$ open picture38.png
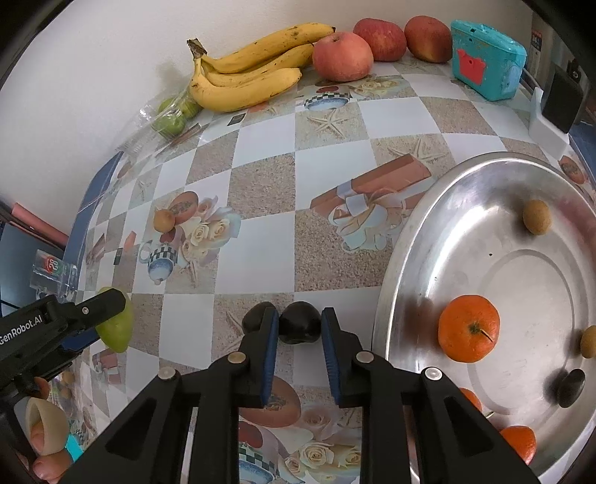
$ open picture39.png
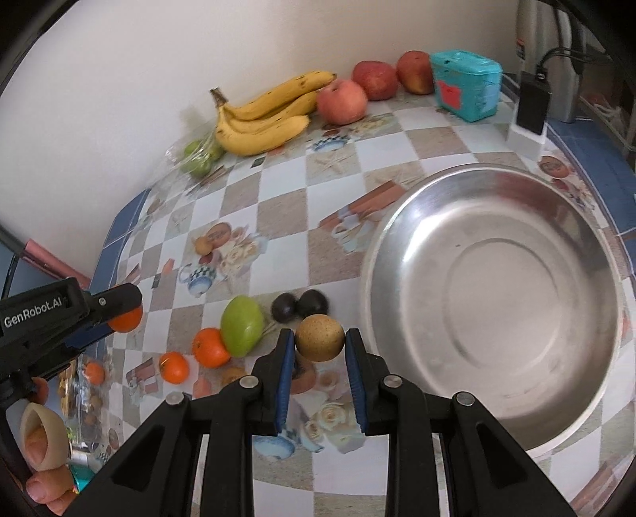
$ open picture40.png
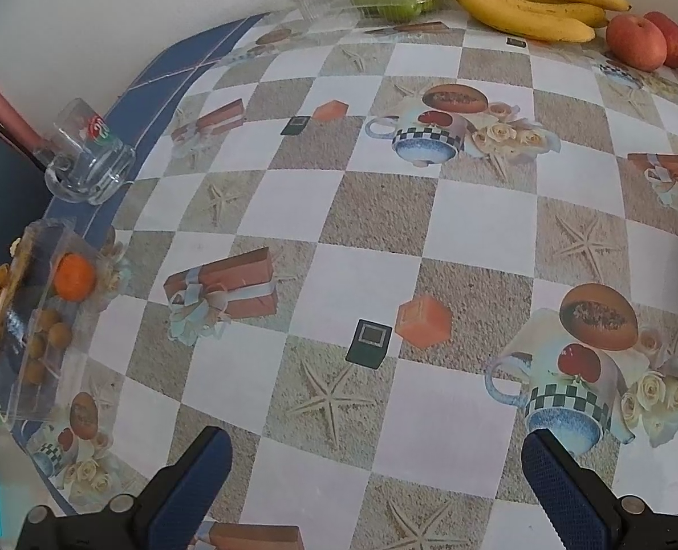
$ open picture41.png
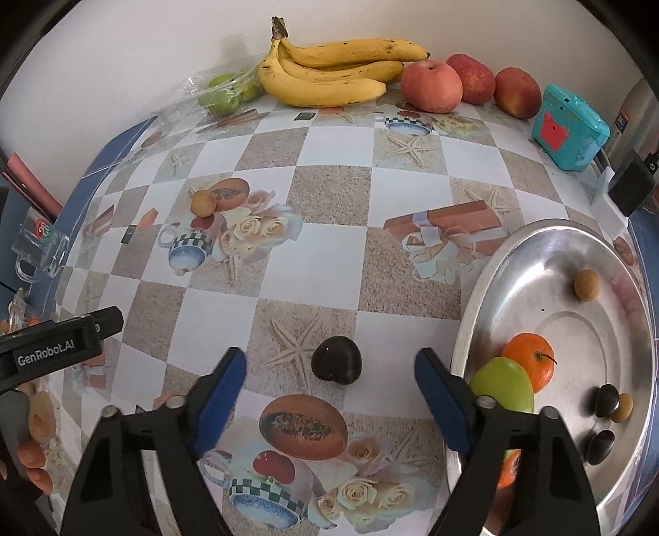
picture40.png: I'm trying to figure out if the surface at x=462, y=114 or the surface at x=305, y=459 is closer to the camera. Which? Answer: surface at x=305, y=459
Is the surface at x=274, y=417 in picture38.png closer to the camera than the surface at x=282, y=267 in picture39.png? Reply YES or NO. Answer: YES
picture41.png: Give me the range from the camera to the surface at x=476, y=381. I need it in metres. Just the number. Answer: 0.097
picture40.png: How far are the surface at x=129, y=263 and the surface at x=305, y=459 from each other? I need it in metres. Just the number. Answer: 0.232
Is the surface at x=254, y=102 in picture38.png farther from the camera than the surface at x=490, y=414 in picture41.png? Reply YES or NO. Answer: YES
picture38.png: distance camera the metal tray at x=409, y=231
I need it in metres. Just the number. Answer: 0.104
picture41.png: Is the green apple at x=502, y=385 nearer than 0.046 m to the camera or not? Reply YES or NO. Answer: NO
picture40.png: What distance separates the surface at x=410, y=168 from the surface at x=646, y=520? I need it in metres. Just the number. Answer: 0.231
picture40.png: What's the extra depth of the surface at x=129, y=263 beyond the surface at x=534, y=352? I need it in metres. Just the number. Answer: 0.118
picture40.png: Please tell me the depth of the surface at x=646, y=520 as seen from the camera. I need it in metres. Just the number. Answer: 0.040
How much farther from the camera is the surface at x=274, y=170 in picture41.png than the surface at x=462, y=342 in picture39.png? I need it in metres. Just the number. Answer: 0.057
